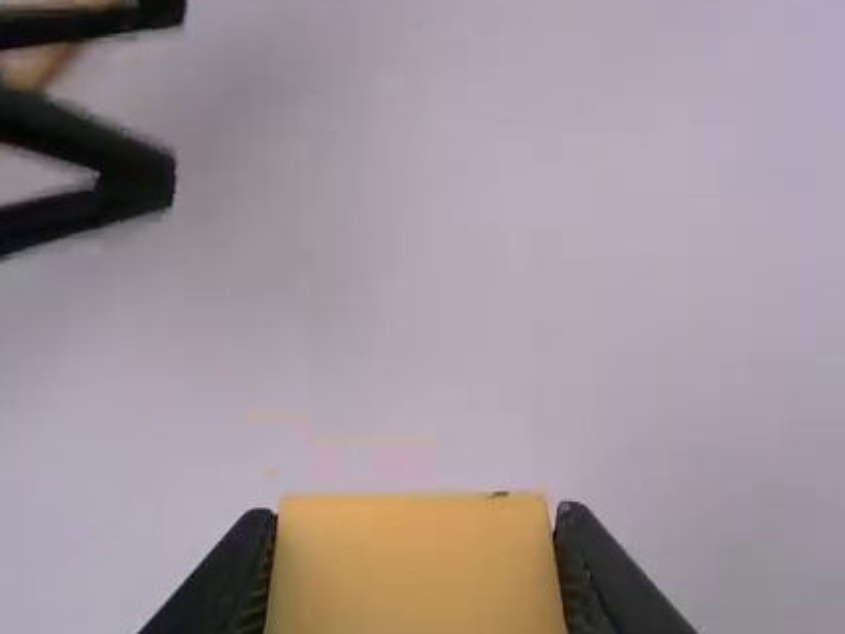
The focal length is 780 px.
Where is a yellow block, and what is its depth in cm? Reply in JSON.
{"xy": [415, 607], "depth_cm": 8.1}
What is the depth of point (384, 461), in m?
0.264
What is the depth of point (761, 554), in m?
0.216
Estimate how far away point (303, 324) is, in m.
0.294
